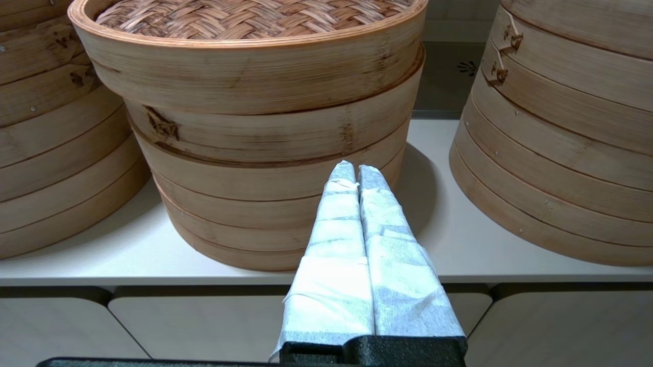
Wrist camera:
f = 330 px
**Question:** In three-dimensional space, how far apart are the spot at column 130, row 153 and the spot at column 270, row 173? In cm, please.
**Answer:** Roughly 20.8 centimetres.

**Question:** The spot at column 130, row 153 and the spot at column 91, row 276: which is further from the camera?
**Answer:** The spot at column 130, row 153.

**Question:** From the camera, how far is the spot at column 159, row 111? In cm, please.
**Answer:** The camera is 21.0 centimetres from the spot at column 159, row 111.

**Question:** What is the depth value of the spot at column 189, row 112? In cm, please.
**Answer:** About 20.4 centimetres.

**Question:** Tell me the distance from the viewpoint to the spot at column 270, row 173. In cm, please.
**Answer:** About 23.2 centimetres.

